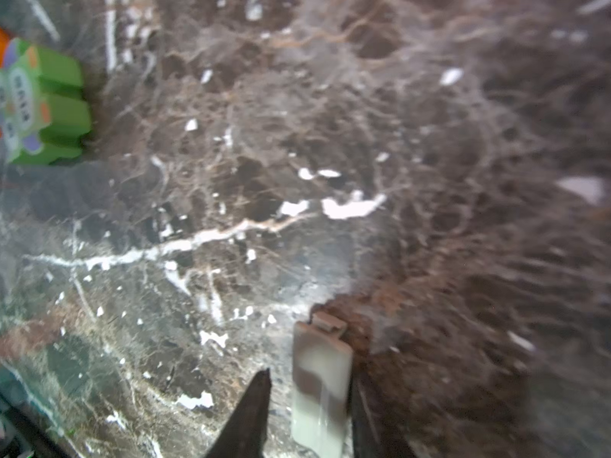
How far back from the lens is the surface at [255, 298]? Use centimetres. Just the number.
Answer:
11.2
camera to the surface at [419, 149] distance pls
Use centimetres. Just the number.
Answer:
7.6
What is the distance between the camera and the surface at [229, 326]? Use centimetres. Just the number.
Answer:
12.2
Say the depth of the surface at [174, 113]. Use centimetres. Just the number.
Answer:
11.9
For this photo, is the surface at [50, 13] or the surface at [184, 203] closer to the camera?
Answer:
surface at [184, 203]
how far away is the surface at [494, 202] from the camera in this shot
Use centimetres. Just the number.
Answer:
6.9
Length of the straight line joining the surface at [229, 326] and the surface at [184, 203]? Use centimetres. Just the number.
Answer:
5.9
